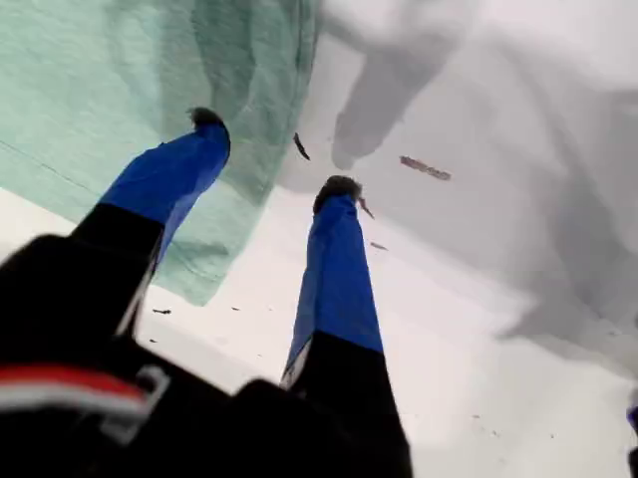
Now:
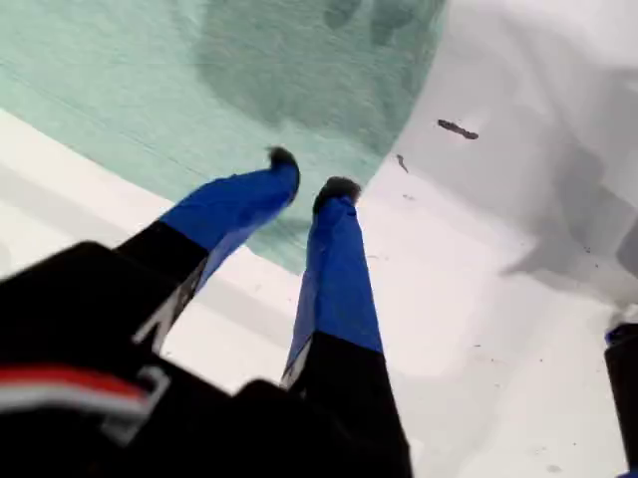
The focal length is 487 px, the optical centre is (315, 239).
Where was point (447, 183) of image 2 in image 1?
[420, 232]
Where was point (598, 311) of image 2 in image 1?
[616, 385]
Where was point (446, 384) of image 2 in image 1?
[440, 455]
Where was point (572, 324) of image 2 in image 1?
[586, 398]
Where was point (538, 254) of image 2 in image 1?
[538, 317]
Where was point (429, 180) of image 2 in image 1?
[399, 228]
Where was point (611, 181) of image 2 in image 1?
[625, 234]
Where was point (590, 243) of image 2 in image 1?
[602, 307]
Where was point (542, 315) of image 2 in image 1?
[549, 386]
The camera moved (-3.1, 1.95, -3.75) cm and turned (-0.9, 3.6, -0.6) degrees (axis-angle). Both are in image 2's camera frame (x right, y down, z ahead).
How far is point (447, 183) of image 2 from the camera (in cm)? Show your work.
In image 1: (420, 232)
Lens distortion: small
Without the rotation = (420, 232) rotated by (0.9, -3.6, 0.6) degrees = (389, 225)
Disparity in x = 389 - 447 = -58 px
Pixels from centre = 389 - 315 = 74 px
Depth = (focal length * move right - pixels from centre * move ahead) / disparity = (487 * (-3.1) - 74 * (-3.75)) / (-58) = (-1509.7 - (-277.5)) / (-58) = -1232.2 / (-58) = 21.2 cm
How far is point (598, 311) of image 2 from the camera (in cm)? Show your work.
In image 1: (616, 385)
Lens distortion: small
Without the rotation = (616, 385) rotated by (0.9, -3.6, 0.6) degrees = (573, 375)
Disparity in y = 375 - 311 = 64 px
Pixels from centre = 375 - 239 = 136 px
Depth = (focal length * move down - pixels from centre * move ahead) / disparity = (487 * 1.95 - 136 * (-3.75)) / 64 = (949.65 - (-510)) / 64 = 1459.65 / 64 = 22.8 cm
